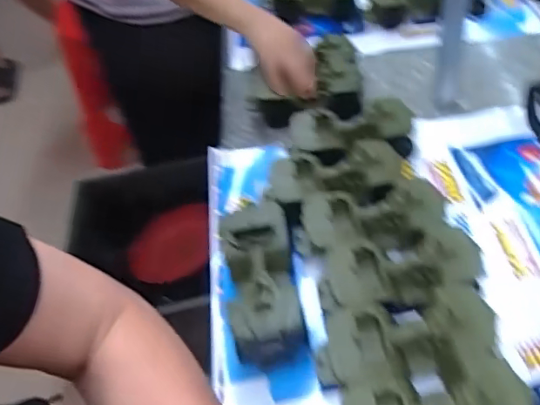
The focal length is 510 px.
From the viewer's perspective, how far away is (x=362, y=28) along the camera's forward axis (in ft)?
3.171

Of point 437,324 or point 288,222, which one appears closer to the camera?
point 437,324

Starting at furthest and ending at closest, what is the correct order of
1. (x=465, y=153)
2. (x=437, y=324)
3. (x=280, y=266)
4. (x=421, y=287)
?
(x=465, y=153) > (x=280, y=266) > (x=421, y=287) > (x=437, y=324)

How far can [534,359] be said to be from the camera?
52.7 cm

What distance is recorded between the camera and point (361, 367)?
0.495 meters

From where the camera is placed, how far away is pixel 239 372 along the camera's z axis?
0.587 meters

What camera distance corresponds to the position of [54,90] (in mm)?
2011

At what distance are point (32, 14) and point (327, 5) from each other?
1.341m

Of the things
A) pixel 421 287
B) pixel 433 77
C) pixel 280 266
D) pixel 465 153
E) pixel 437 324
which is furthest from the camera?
pixel 433 77

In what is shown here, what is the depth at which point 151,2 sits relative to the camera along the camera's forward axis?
94.2 cm

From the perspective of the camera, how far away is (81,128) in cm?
204.1

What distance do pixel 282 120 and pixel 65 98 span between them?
1.452m

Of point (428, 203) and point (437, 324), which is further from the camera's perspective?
point (428, 203)

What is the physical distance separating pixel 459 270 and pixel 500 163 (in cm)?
25.6

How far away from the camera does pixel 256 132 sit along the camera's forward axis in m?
0.840

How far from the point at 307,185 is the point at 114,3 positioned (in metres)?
0.569

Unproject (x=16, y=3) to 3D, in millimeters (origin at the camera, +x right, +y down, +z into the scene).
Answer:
(-849, -689, 1874)

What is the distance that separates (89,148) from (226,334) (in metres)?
1.606

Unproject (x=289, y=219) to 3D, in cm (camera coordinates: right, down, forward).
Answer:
(2.8, 2.0, 64.2)

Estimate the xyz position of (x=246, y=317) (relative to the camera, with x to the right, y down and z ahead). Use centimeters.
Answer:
(-2.0, 11.8, 54.8)

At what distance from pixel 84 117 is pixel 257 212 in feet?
5.185

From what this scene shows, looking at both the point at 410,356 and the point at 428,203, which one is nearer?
the point at 410,356

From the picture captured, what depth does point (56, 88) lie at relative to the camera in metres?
2.006
